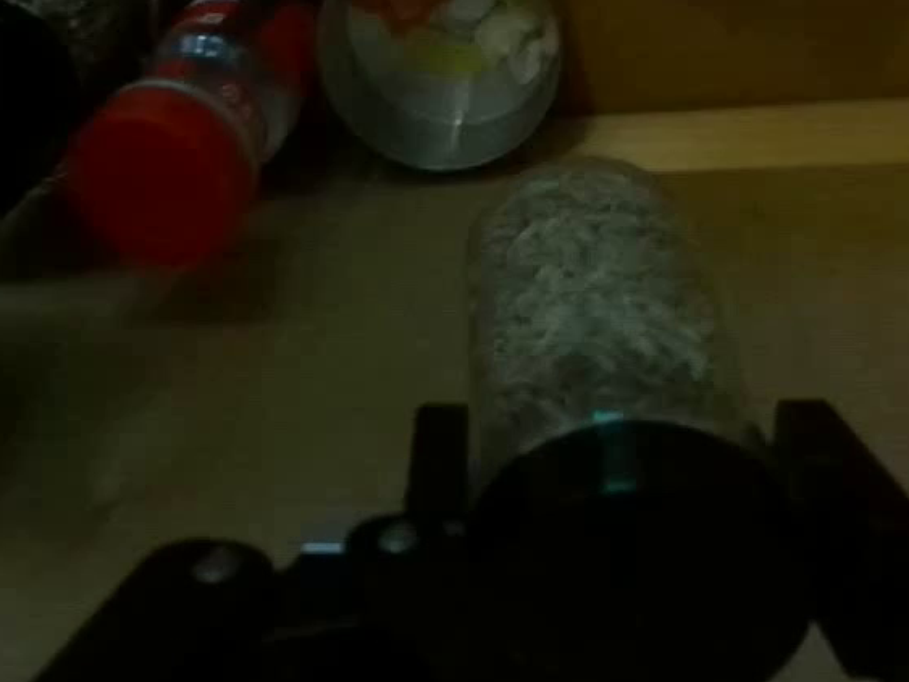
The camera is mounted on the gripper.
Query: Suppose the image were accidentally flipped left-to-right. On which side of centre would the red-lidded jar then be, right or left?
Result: right
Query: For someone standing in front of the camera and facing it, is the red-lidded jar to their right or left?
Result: right
